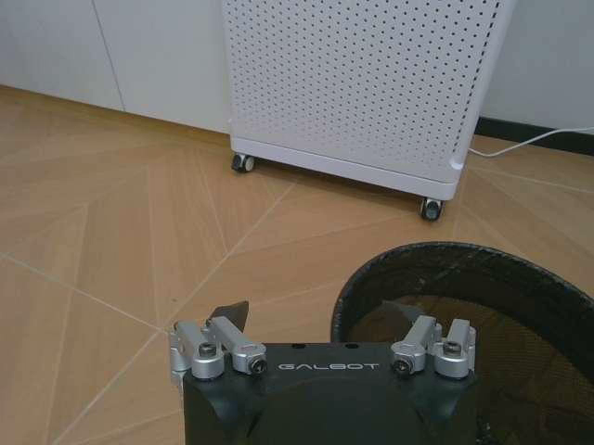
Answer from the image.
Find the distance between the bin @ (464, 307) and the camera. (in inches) 15.5 in.
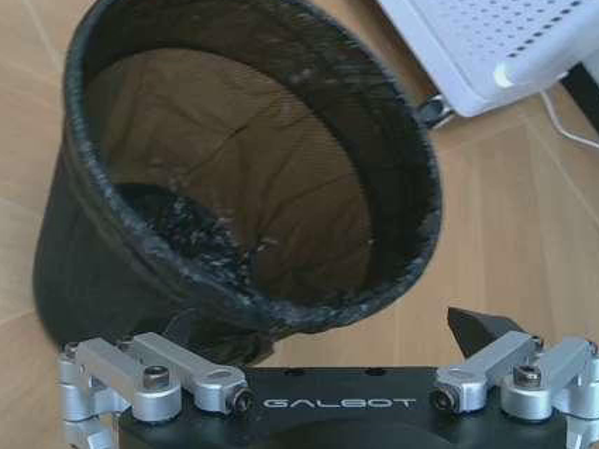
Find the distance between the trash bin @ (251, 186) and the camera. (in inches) 19.6 in.
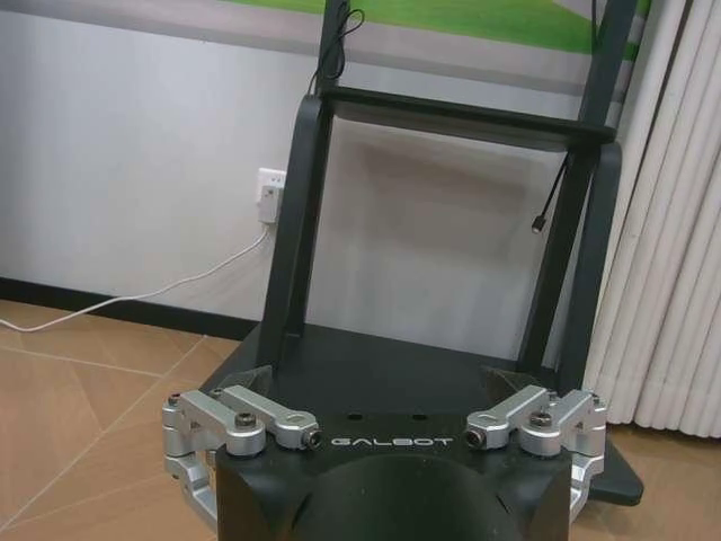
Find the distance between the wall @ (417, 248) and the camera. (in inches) 41.0 in.
